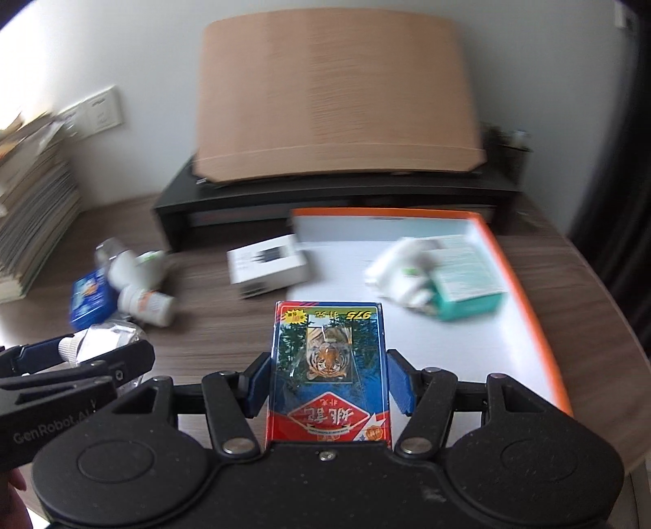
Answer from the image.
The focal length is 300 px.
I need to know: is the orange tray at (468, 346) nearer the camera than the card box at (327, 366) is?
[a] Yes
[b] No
b
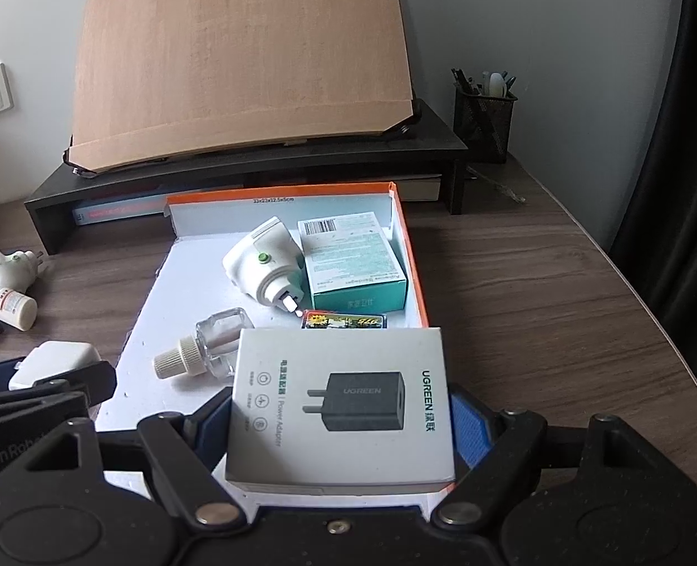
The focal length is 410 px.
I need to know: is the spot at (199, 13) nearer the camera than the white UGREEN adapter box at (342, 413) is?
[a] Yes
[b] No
b
